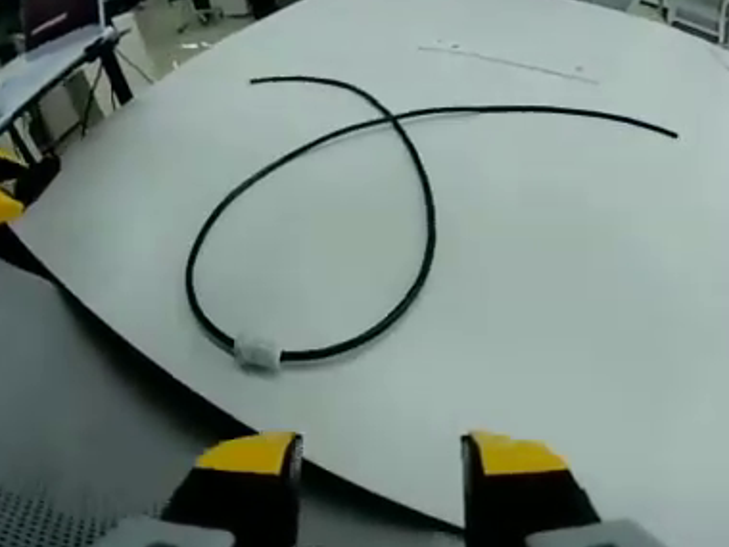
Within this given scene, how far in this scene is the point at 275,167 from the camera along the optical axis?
0.39 meters

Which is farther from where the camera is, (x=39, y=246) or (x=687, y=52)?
(x=687, y=52)

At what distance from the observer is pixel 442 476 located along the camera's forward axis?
19.9 centimetres

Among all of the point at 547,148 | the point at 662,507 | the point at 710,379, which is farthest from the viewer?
the point at 547,148

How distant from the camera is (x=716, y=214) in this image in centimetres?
28.1

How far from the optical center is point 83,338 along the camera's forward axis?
0.29m

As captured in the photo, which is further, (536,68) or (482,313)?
(536,68)

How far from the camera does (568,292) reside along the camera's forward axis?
0.26 metres

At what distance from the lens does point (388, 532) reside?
18.1 cm

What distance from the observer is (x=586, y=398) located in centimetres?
21.1

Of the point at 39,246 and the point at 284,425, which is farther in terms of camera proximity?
the point at 39,246

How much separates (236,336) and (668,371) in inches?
11.48

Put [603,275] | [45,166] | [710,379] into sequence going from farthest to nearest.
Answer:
[45,166] > [603,275] > [710,379]

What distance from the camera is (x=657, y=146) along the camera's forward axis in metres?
0.35

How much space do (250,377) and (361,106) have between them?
0.34 meters

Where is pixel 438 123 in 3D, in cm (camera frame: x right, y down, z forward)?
(7.8, -16.0, 40.8)

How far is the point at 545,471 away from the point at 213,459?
0.08 metres

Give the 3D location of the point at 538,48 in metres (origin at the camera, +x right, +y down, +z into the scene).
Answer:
(0.272, -0.357, 0.529)

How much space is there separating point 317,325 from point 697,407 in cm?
26.7

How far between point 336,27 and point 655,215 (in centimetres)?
64.4

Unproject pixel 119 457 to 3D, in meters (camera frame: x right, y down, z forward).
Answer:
(-0.169, 0.127, 0.220)

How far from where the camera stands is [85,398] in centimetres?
24.9

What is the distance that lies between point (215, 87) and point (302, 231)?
1.284ft
